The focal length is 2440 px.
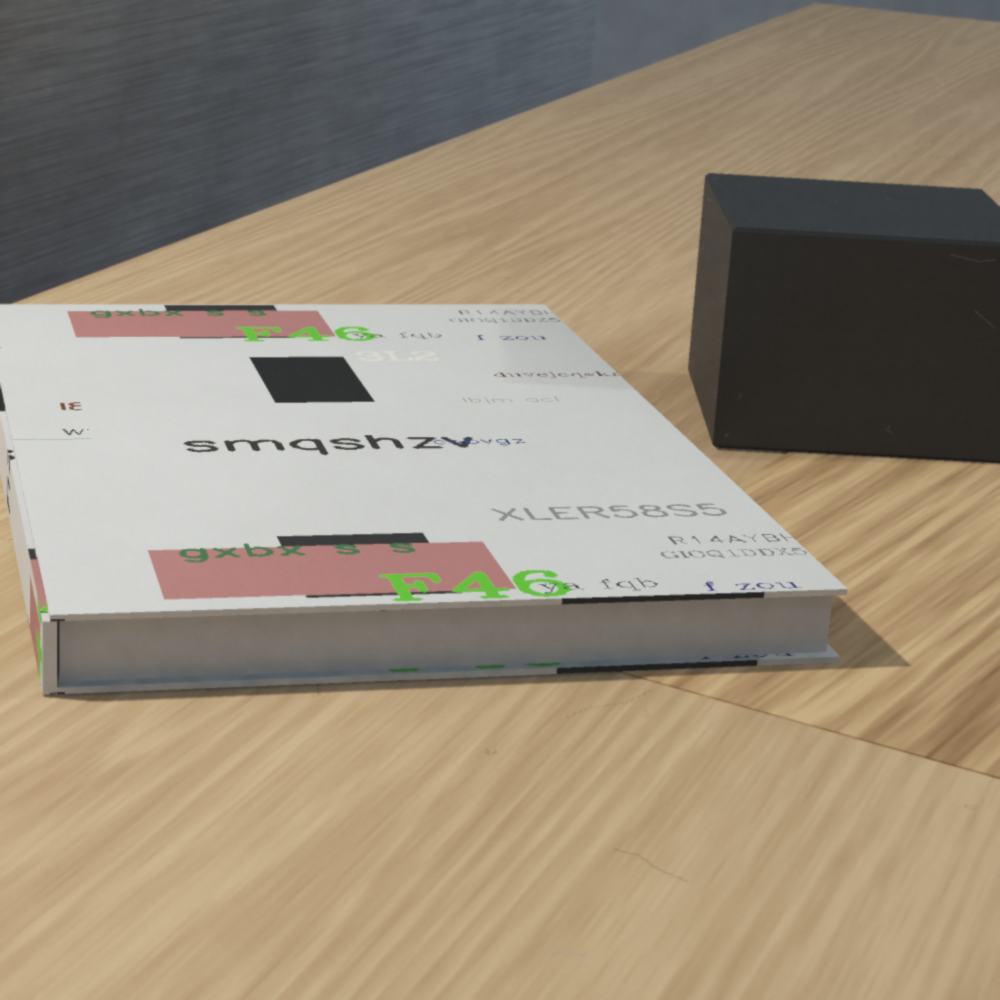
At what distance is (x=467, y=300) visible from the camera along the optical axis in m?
0.588

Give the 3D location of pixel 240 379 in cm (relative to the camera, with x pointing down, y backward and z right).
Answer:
(-2.3, -46.4, -4.9)

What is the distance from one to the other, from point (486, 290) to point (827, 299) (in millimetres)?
143

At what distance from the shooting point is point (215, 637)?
0.353 meters

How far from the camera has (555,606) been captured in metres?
0.365

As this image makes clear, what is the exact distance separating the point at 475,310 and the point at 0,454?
0.127 metres

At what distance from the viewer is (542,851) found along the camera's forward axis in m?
0.311

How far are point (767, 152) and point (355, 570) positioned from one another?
472 mm

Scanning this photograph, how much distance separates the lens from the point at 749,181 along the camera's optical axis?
1.689 feet

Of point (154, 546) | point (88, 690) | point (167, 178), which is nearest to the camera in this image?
point (88, 690)

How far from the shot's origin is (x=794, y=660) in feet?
1.233

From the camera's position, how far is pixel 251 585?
36.0cm

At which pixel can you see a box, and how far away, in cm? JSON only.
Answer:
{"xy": [848, 318], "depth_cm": 47.4}

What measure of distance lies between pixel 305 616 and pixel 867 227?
0.563ft

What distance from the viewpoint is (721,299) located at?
480mm

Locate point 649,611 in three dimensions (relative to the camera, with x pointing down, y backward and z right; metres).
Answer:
(0.017, -0.369, 0.023)

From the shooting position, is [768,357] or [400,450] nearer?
[400,450]

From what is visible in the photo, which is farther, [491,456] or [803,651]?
[491,456]
